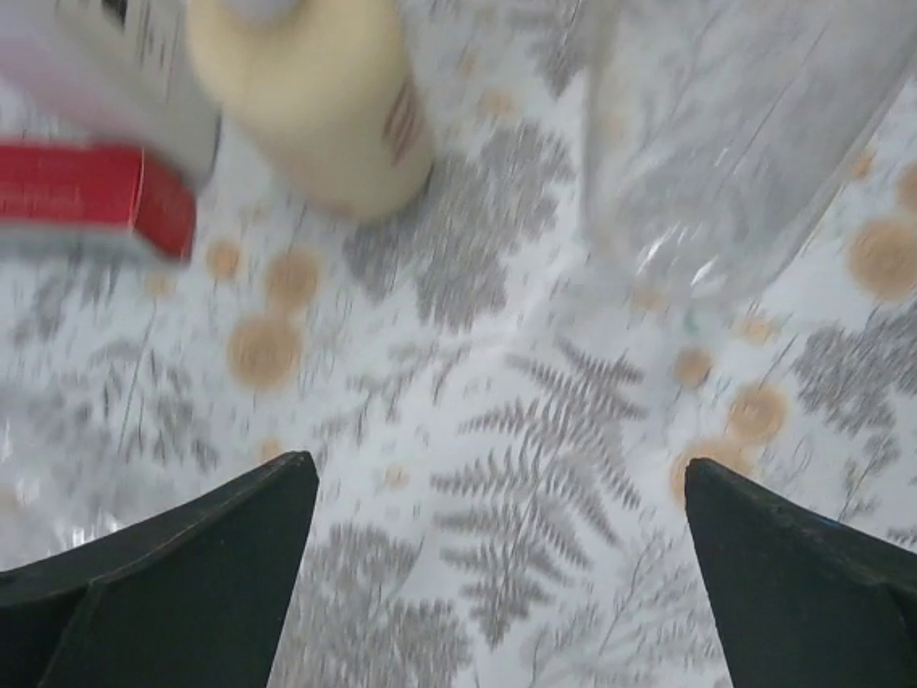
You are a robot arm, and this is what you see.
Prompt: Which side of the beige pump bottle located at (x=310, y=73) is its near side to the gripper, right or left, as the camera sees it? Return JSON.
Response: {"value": "right"}

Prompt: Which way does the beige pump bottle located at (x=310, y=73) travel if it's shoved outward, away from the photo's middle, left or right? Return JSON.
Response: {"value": "left"}

